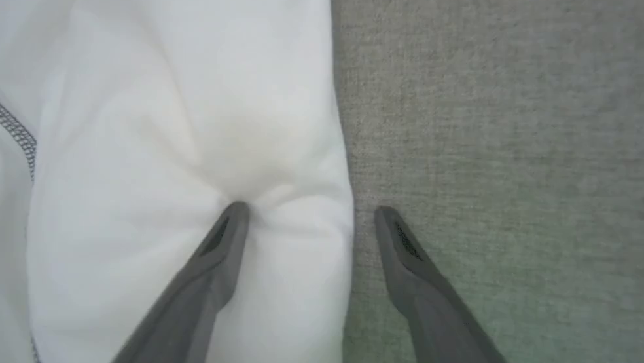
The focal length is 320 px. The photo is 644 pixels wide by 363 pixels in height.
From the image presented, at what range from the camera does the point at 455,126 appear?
0.301 feet

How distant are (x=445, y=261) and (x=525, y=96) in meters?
0.048

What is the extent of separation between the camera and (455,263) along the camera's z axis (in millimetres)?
89

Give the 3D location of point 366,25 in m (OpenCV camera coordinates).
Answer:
(0.014, -0.049, 0.102)

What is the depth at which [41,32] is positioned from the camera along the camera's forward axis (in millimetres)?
120

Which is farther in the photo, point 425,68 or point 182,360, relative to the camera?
point 425,68

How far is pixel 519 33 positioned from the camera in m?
0.089

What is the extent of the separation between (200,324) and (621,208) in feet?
0.329

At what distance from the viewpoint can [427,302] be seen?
7.2cm

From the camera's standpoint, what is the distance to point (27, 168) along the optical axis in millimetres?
133

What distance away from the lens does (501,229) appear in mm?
86

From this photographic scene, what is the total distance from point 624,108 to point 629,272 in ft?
0.128

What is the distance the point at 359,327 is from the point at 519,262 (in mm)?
47

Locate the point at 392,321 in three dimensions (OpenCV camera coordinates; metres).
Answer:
(0.020, 0.040, 0.094)

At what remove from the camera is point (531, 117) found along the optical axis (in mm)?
86

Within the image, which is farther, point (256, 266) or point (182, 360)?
point (256, 266)

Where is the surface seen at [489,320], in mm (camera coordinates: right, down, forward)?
(43, 36, 85)

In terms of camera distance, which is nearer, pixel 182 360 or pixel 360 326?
pixel 182 360

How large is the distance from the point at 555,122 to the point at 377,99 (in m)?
0.046

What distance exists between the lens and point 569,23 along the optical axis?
0.085 metres
